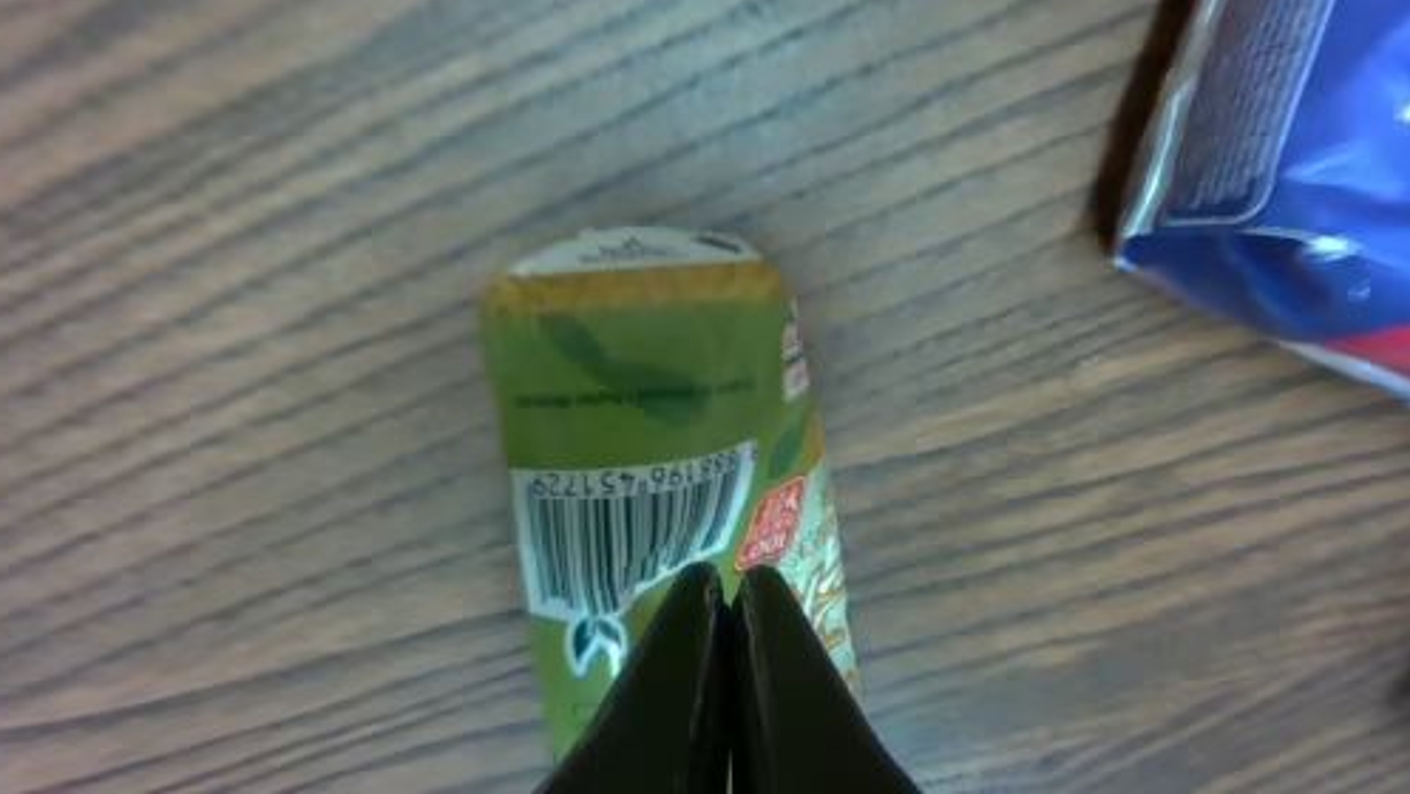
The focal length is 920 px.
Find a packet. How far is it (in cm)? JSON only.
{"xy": [651, 372], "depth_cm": 13.6}
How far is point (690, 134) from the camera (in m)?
0.173
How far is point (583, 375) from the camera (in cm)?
13.6
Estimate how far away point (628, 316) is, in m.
0.136
